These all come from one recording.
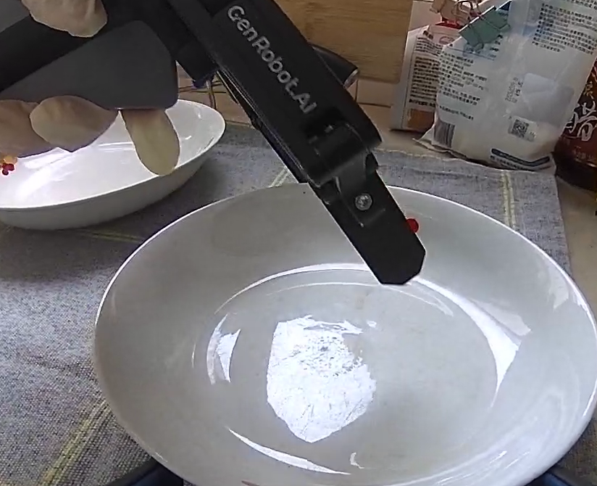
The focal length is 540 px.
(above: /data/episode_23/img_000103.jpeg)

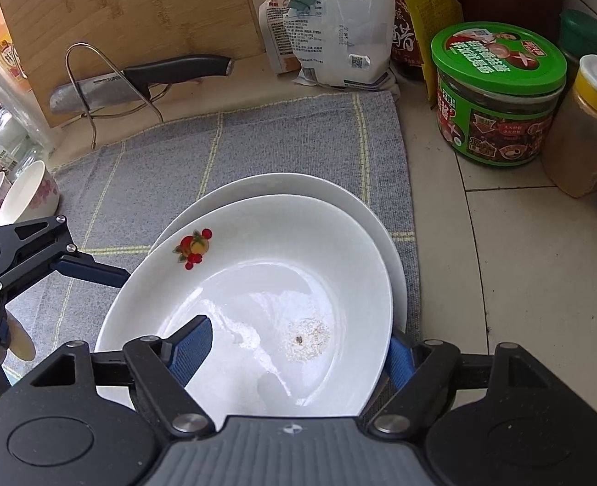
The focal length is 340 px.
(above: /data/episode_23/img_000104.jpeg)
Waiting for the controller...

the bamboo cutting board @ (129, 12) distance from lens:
27.3 cm
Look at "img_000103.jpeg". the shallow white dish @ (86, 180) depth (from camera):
34.5 cm
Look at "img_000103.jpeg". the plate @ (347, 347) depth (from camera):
18.1 cm
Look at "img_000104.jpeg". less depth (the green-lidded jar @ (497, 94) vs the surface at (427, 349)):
The surface at (427, 349)
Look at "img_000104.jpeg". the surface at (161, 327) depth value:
18.9 cm
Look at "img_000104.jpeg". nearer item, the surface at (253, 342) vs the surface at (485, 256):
The surface at (253, 342)
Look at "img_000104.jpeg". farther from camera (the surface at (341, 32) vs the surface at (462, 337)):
The surface at (341, 32)
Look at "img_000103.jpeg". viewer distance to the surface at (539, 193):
31.6 cm
